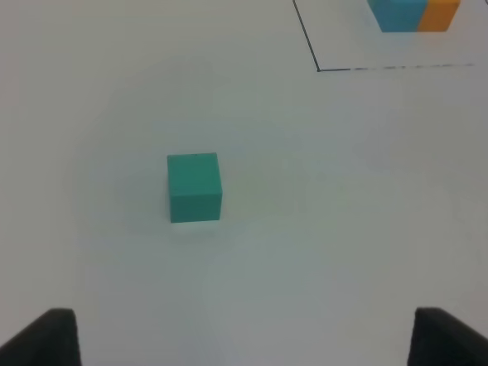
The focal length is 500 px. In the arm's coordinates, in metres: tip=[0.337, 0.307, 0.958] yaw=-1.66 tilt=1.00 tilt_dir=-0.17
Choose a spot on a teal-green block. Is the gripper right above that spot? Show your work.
Teal-green block: pixel (194, 188)
Going straight down, the gripper lands: below the picture
Offset right in the picture ≈ -0.010 m
Offset up in the picture ≈ 0.177 m
Picture right, in the arm's axes = (cos(yaw), sin(yaw)) = (cos(-1.66), sin(-1.66)) = (-0.089, -0.996)
Picture up, in the arm's axes = (-sin(yaw), cos(yaw)) = (0.996, -0.089)
Move = offset right × picture right + offset up × picture up = -0.010 × (-0.089, -0.996) + 0.177 × (0.996, -0.089) = (0.177, -0.006) m
New position = tip + move = (0.337, 0.307) + (0.177, -0.006) = (0.514, 0.301) m
Distance to move = √(0.177² + (-0.006)²) = 0.177 m
Lined up (within 0.02 m)? 0.177 ≥ 0.02, so no
